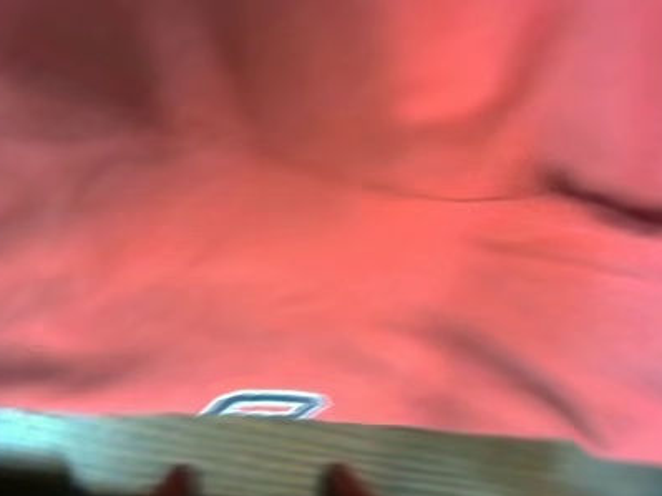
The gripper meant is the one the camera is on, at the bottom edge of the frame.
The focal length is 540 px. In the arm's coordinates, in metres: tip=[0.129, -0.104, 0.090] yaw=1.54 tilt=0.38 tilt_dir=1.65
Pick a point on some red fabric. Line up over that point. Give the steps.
Red fabric: at (128, 206)
Where the gripper would land: (148, 289)
Error right in the picture ≈ -0.004 m
Error up in the picture ≈ 0.028 m
Picture right, in the arm's axes = (cos(yaw), sin(yaw)) = (cos(1.54), sin(1.54)) = (0.031, 1.000)
Picture up, in the arm's axes = (-sin(yaw), cos(yaw)) = (-1.000, 0.031)
Move = error right × picture right + error up × picture up = -0.004 × (0.031, 1.000) + 0.028 × (-1.000, 0.031) = (-0.028, -0.003) m
Target = tip + move = (0.129, -0.104) + (-0.028, -0.003) = (0.101, -0.107) m
Length of the move = √((-0.028)² + (-0.003)²) = 0.028 m
Lined up already (within 0.02 m)? 0.028 ≥ 0.02, so no
